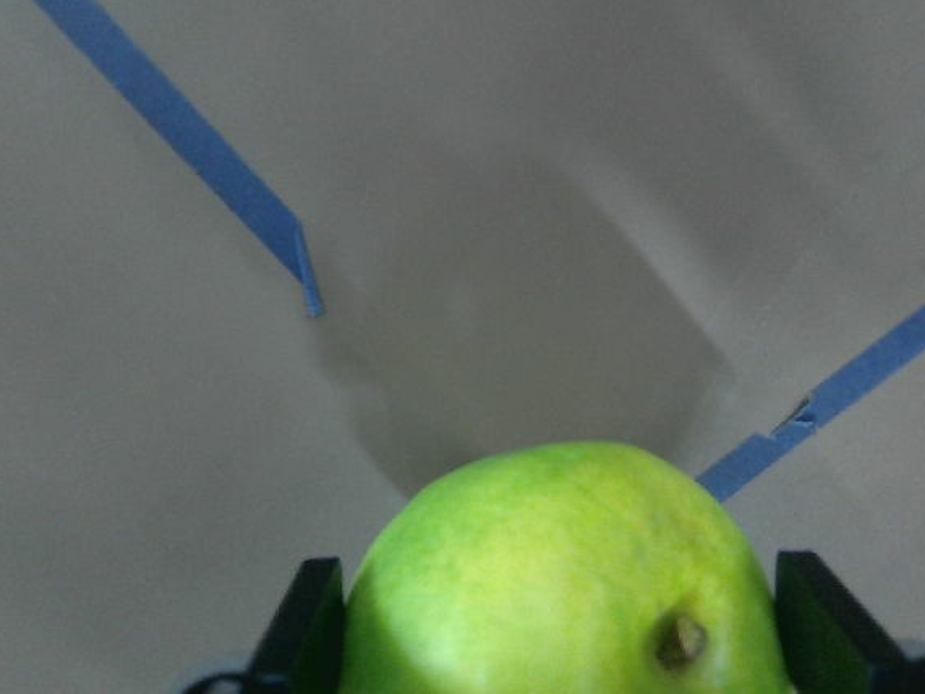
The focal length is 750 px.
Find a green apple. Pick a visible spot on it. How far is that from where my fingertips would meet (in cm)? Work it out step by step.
Where the fingertips would meet: pixel (554, 576), depth ≈ 16.0 cm
Green apple: pixel (566, 568), depth ≈ 12.3 cm
Forward = object depth - fingertip depth = 12.3 - 16.0 = -3.7 cm
Right of the fingertips ≈ -0.1 cm
Down from the fingertips ≈ -1.5 cm
Total distance = sqrt(forward^2 + right^2 + down^2) = sqrt((-3.7)^2 + (-0.1)^2 + (-1.5)^2) = 4.0 cm
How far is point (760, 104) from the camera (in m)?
0.17
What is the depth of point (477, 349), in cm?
18.0
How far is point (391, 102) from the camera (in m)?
0.17
